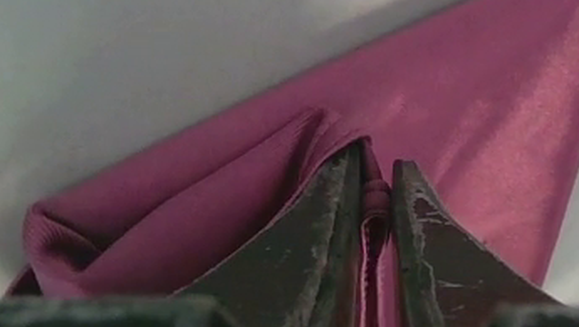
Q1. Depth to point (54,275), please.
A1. roughly 5.0 in

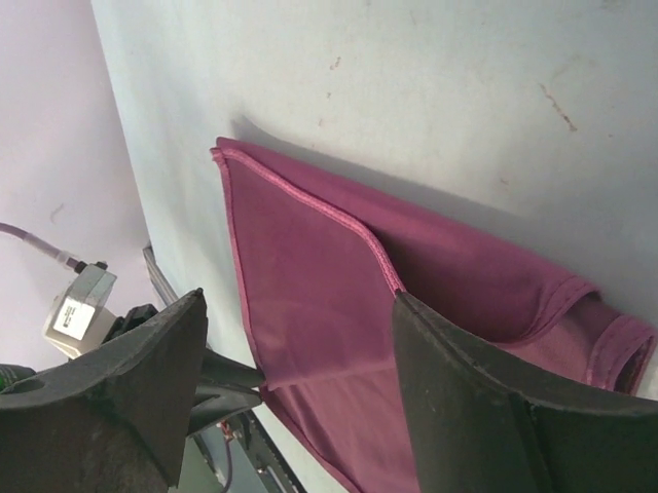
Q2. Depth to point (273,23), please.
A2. roughly 8.3 in

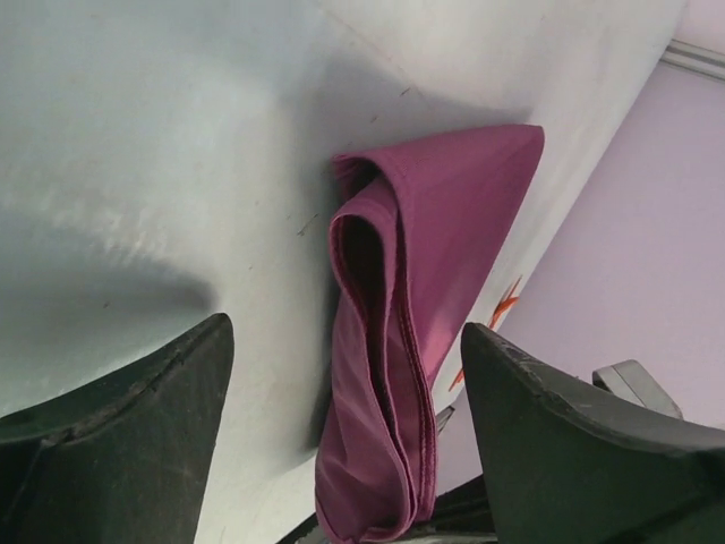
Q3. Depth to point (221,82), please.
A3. roughly 4.3 in

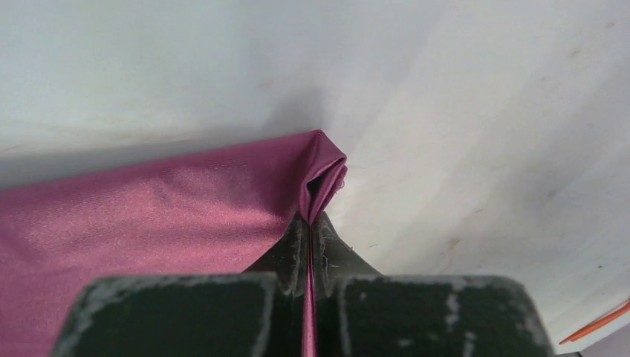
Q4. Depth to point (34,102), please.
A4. roughly 3.7 in

